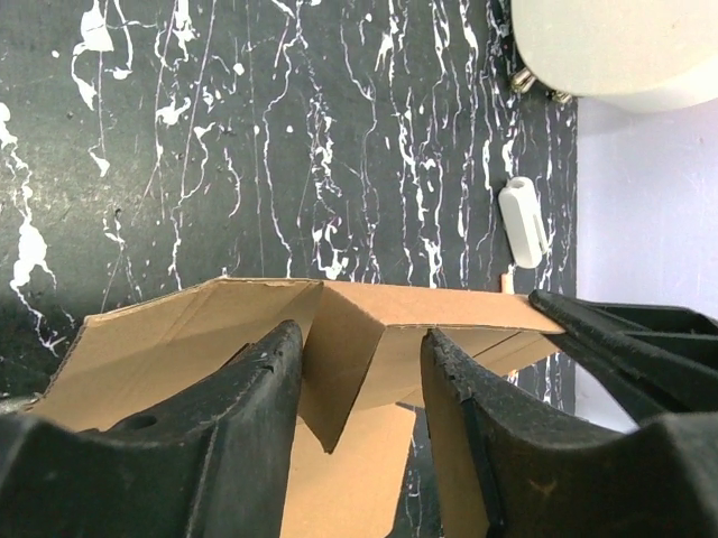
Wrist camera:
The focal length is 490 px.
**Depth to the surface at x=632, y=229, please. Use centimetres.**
72.3 cm

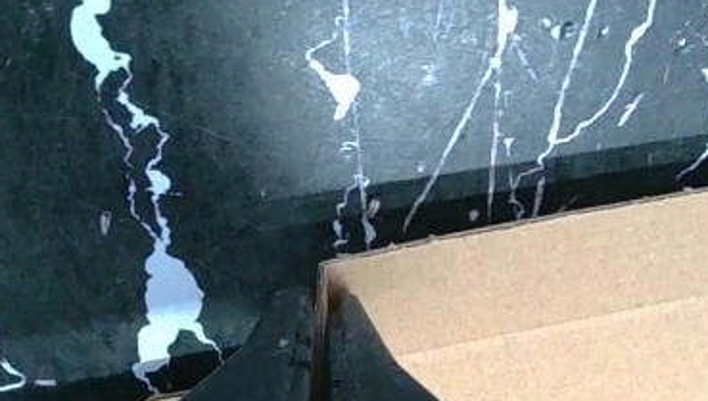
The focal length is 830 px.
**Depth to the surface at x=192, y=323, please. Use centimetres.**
15.8 cm

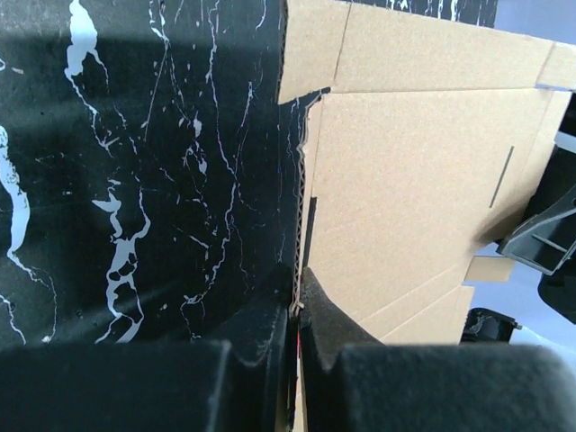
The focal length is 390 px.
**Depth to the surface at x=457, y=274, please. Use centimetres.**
32.0 cm

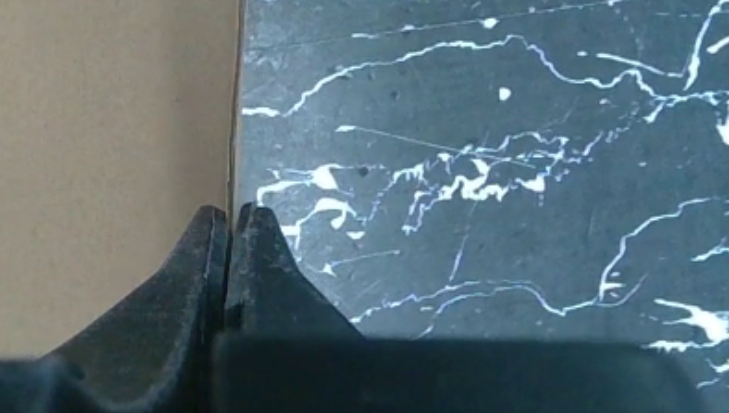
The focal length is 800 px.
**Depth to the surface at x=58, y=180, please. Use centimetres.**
27.7 cm

